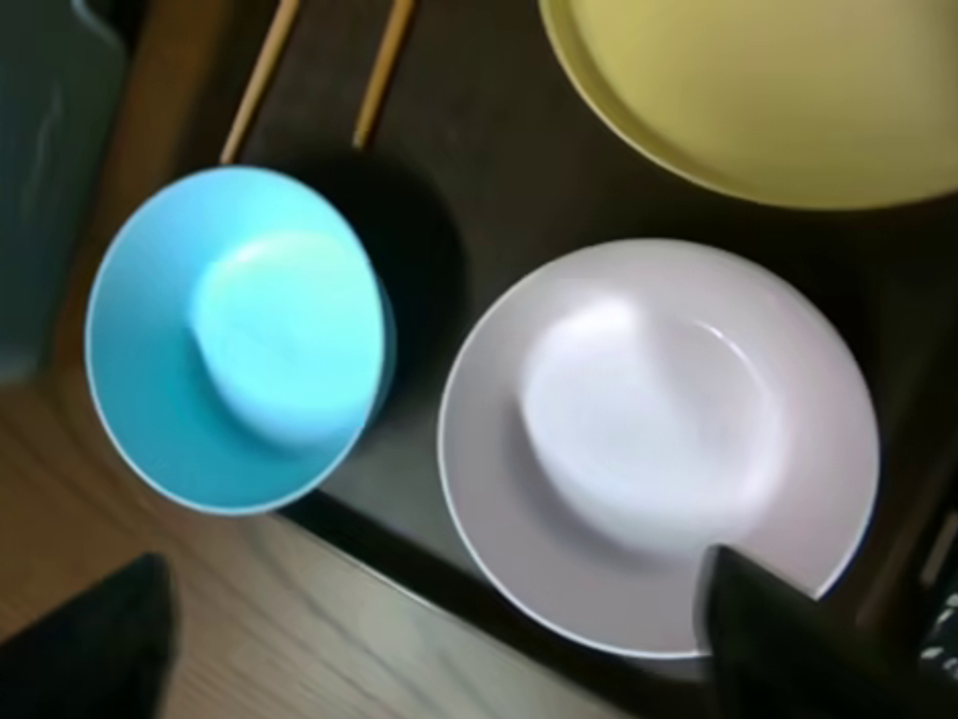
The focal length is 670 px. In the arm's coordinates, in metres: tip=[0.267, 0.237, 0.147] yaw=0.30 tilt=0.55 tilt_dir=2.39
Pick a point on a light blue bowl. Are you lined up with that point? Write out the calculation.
Light blue bowl: at (236, 326)
Spot straight below the gripper: (546, 482)
Gap right in the picture ~ -0.127 m
Gap up in the picture ~ 0.058 m
Picture right, in the arm's axes = (cos(yaw), sin(yaw)) = (cos(0.30), sin(0.30)) = (0.955, 0.296)
Picture up, in the arm's axes = (-sin(yaw), cos(yaw)) = (-0.296, 0.955)
Move = gap right * picture right + gap up * picture up = -0.127 * (0.955, 0.296) + 0.058 * (-0.296, 0.955) = (-0.138, 0.018) m
Goal = tip + move = (0.267, 0.237) + (-0.138, 0.018) = (0.129, 0.255) m
Length of the move = sqrt((-0.138)**2 + 0.018**2) = 0.139 m
Lined up (within 0.02 m)? 0.139 >= 0.02, so no
